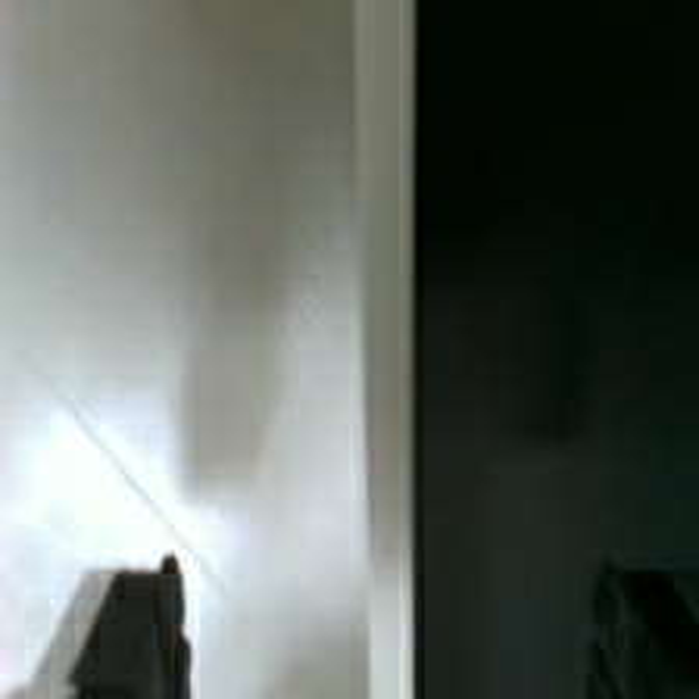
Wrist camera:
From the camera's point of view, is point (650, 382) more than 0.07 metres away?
Yes.
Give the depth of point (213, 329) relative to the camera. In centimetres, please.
11.1 centimetres.
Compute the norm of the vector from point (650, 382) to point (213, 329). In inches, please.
4.0 inches.
